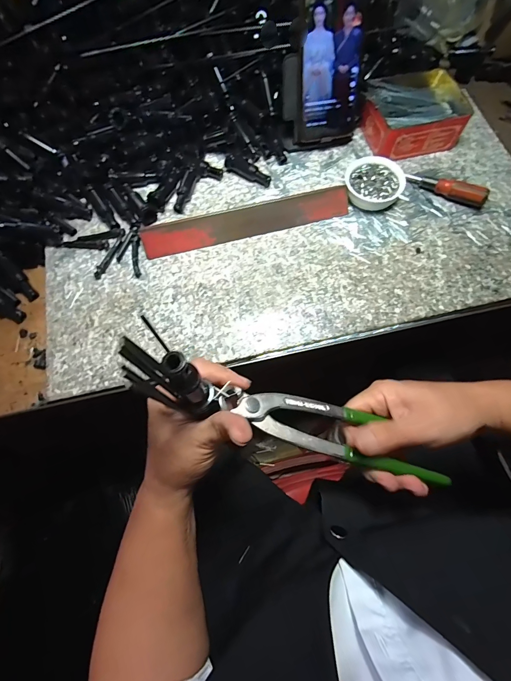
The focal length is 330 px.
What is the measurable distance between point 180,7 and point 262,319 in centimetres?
42.7

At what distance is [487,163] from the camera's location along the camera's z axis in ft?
1.537

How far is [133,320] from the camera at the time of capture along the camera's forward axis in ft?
1.262

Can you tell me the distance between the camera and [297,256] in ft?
1.358

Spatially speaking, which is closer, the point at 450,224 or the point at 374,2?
the point at 450,224

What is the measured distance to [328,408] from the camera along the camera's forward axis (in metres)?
0.267

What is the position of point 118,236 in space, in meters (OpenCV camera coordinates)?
(-0.173, -0.131, 0.422)

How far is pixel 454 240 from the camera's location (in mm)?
421

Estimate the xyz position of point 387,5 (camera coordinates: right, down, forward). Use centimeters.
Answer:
(21.0, -53.6, 53.4)

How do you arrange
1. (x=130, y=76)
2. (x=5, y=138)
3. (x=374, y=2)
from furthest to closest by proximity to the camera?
(x=374, y=2), (x=130, y=76), (x=5, y=138)

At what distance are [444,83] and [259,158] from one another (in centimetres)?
28.6

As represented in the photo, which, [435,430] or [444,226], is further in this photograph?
[444,226]

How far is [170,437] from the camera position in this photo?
0.243 m

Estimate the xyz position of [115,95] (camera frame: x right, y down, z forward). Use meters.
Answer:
(-0.190, -0.332, 0.454)

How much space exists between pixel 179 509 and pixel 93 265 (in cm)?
30.3

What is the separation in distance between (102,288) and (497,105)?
2.274 feet

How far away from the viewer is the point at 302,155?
0.480m

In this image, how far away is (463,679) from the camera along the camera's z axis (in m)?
0.166

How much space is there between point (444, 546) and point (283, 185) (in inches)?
17.65

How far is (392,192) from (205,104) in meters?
0.271

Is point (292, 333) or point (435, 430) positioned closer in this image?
point (435, 430)

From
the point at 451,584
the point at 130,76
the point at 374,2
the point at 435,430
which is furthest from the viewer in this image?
the point at 374,2

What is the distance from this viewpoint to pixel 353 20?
38.3 cm
